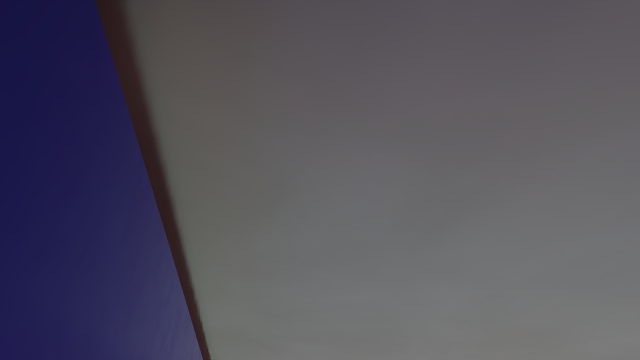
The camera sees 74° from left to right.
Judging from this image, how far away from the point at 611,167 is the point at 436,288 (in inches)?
12.85

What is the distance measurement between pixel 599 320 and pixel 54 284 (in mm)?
847

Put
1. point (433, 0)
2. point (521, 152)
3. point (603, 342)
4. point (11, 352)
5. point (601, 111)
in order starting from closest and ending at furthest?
point (11, 352) → point (433, 0) → point (601, 111) → point (521, 152) → point (603, 342)

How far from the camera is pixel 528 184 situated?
0.44 meters

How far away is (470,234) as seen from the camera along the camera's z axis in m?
0.53

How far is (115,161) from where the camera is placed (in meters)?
0.23

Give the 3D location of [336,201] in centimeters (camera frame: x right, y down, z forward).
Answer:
(1.9, 2.5, 48.3)

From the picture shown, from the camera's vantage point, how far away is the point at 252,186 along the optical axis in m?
0.47

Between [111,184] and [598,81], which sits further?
[598,81]

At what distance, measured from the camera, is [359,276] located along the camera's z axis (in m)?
0.64

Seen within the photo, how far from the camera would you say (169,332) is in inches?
16.56

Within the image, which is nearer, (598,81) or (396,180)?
(598,81)

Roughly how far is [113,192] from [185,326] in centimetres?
31.4

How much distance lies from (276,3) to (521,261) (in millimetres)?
480

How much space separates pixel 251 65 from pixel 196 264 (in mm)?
392

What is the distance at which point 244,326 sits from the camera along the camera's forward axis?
859mm

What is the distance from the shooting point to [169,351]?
17.03 inches

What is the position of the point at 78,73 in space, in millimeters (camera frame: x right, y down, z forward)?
(-104, -46, 182)

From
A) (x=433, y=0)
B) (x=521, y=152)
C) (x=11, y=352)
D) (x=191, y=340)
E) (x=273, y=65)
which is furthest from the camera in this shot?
(x=191, y=340)

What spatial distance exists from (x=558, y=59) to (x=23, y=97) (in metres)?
0.34

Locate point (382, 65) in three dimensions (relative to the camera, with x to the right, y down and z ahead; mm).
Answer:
(49, -89, 330)

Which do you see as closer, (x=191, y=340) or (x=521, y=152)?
(x=521, y=152)

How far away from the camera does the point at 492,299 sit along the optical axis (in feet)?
2.26
